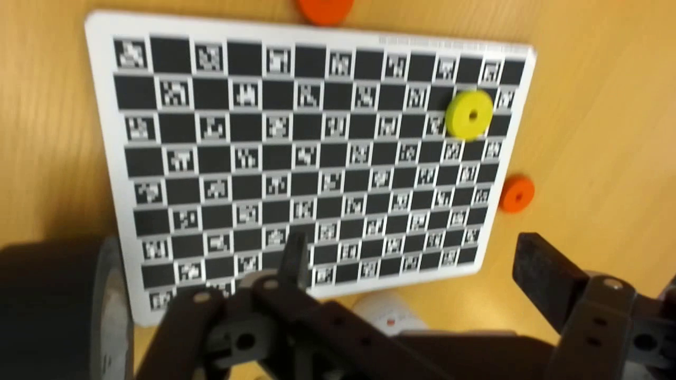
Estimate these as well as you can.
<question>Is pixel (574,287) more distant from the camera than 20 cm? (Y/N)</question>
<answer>N</answer>
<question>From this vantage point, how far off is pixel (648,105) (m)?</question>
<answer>0.376 m</answer>
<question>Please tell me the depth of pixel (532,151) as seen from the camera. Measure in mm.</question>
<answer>351 mm</answer>
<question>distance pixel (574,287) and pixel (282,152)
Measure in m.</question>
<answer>0.184 m</answer>
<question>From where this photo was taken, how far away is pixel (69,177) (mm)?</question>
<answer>229 mm</answer>
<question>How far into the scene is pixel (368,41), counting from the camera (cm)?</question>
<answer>24.8 cm</answer>
